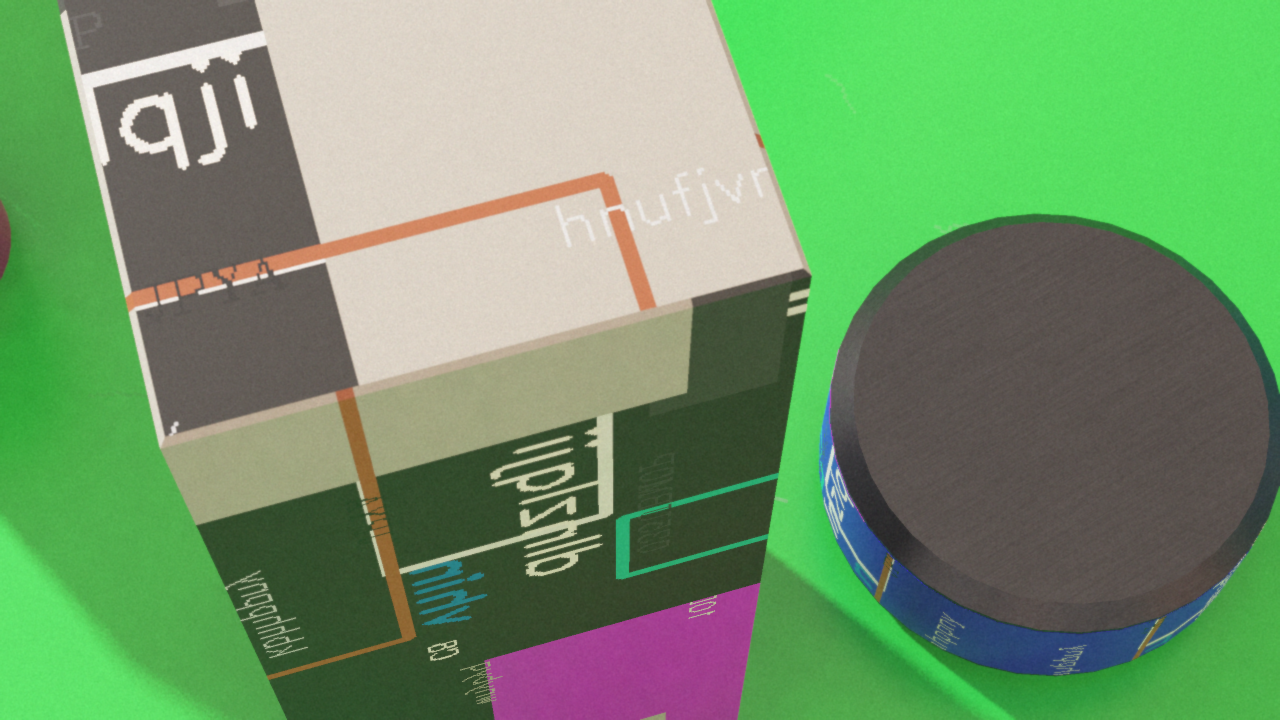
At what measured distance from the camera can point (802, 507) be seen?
18.16 inches

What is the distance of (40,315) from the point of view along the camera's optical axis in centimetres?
47.7

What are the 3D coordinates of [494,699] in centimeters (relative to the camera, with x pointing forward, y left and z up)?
(36.1, 2.3, -5.3)

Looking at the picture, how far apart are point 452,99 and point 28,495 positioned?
22.8cm

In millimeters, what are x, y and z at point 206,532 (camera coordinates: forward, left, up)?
(270, 50, -20)

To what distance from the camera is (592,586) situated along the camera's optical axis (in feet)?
1.073

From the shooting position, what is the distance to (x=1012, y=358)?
1.432 feet

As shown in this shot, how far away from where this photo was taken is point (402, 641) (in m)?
0.324

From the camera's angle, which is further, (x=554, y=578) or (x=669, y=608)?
(x=669, y=608)

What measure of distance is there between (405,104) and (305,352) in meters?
0.032

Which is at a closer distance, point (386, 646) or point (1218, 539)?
point (386, 646)

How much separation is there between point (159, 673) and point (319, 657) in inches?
5.36

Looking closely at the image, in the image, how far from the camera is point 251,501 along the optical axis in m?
0.266

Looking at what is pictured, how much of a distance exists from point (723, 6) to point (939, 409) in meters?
0.122

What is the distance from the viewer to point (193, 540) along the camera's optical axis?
0.457 m

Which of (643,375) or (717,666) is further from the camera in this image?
(717,666)

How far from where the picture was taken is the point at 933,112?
499 mm

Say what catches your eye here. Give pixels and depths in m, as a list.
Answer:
- can [1048,443]: 0.429 m
